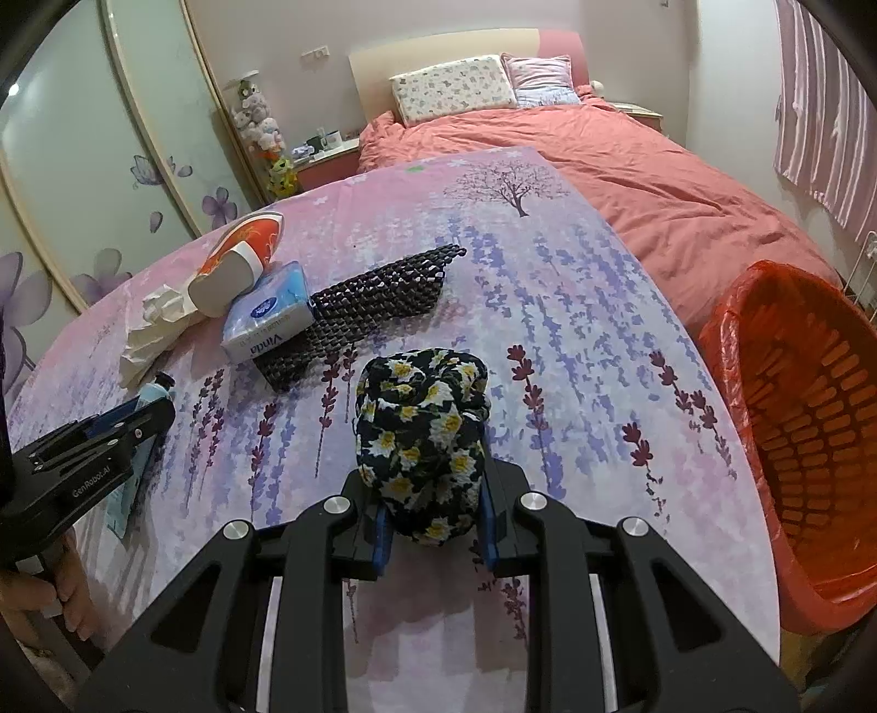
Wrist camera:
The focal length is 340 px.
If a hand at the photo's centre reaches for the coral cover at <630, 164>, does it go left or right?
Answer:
Right
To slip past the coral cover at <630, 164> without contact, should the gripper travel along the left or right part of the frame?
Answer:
Left
